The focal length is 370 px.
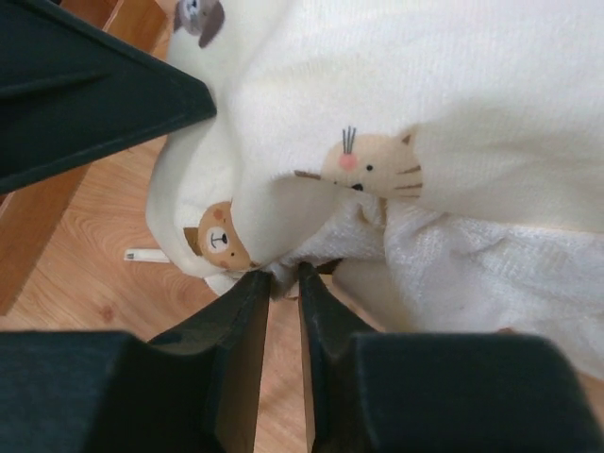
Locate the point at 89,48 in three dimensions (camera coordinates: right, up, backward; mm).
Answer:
(-64, 53, -110)

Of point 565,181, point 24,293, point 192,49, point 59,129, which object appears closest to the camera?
point 565,181

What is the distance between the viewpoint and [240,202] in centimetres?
11.3

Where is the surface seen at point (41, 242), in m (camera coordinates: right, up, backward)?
(-0.252, -0.018, -0.354)

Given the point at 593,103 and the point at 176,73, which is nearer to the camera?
the point at 593,103

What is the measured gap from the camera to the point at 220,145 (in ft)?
0.420

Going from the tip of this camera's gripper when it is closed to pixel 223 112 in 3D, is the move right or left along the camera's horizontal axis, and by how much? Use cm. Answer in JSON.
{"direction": "left", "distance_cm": 2.0}

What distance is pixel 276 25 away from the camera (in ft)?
0.324

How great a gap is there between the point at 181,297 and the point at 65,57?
0.705ft

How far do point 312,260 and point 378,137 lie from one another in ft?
0.191

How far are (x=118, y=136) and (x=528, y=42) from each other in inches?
4.43

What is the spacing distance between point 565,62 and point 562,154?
0.061 feet

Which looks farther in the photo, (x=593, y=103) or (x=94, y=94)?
(x=94, y=94)

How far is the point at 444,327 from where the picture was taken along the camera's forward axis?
118 millimetres

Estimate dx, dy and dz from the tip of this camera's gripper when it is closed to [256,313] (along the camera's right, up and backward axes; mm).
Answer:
(-5, -5, 49)

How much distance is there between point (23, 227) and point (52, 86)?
299 mm

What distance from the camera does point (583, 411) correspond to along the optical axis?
30 mm

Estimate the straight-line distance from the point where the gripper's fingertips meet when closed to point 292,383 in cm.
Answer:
13.0

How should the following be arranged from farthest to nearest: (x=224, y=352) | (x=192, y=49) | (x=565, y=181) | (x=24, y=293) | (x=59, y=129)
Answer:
(x=24, y=293), (x=192, y=49), (x=59, y=129), (x=565, y=181), (x=224, y=352)

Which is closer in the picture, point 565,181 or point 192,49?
point 565,181

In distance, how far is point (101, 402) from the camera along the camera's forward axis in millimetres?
30

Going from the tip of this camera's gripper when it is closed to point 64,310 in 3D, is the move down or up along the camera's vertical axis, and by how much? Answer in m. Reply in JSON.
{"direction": "down", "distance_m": 0.059}

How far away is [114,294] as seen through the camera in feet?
1.031

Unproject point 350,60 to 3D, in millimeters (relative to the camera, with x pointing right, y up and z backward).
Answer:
(12, 39, -87)

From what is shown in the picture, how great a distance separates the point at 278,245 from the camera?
0.120 m

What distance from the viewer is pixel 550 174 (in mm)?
82

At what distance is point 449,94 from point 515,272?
0.056 metres
